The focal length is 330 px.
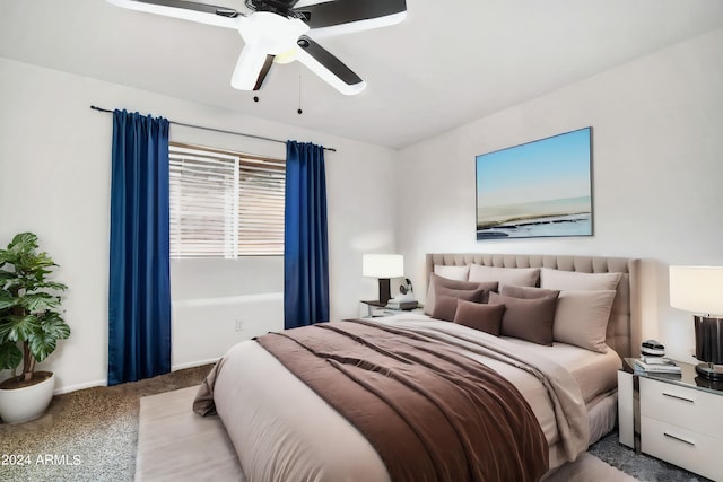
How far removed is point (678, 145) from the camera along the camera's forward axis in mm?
2225

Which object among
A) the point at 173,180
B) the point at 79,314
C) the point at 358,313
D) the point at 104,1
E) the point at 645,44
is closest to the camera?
the point at 104,1

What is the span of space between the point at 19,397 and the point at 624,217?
14.6 feet

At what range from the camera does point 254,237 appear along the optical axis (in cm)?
365

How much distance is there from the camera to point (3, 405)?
218 cm

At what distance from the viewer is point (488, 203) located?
3422 millimetres

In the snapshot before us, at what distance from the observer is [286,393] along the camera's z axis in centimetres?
151

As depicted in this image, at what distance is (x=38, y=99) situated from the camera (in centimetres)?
260

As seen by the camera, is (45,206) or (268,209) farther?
(268,209)

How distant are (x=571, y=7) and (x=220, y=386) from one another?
3078mm

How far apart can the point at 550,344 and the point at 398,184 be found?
9.74 feet

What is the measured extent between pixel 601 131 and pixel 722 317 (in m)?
1.51

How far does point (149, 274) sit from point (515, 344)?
299 centimetres

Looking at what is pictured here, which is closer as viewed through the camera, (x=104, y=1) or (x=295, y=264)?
(x=104, y=1)

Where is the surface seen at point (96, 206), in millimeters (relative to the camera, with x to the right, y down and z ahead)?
(-2265, -299, 2811)

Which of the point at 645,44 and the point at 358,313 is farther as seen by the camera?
the point at 358,313

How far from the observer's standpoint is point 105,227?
284cm

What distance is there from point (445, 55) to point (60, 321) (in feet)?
11.2

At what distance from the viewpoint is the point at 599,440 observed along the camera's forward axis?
2027 millimetres

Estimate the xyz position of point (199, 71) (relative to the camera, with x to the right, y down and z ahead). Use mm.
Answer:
(-1301, -1359, 2637)

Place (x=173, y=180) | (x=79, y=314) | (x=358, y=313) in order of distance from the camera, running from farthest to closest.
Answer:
1. (x=358, y=313)
2. (x=173, y=180)
3. (x=79, y=314)

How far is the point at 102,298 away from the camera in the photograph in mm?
2809

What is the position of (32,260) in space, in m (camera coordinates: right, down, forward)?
(-2.33, 0.14, 2.33)
